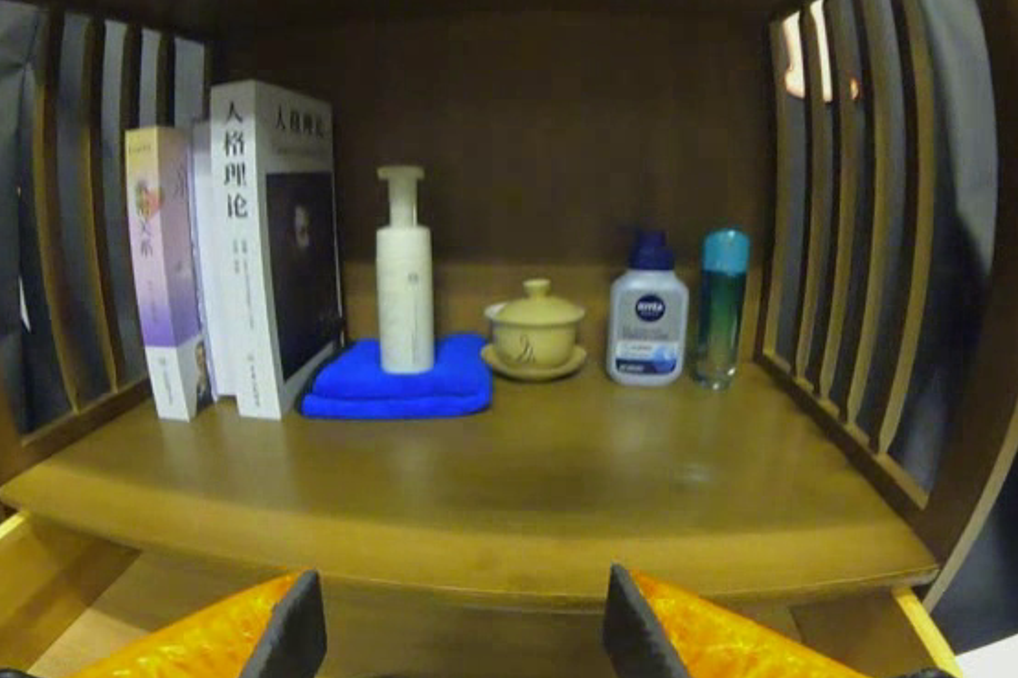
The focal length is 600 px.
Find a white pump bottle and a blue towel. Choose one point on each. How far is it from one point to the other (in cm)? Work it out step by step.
White pump bottle: at (401, 243), depth ≈ 45.1 cm
Blue towel: at (353, 395), depth ≈ 41.9 cm
Offset across the image ≈ 13.3 cm
Depth offset = 45.1 - 41.9 = 3.2 cm
Straight-line distance = √(offset across the image² + depth offset²) = √(13.3² + 3.2²) = 13.7 cm
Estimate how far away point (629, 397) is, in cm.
44.9
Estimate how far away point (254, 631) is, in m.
0.109
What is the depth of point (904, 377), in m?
0.276
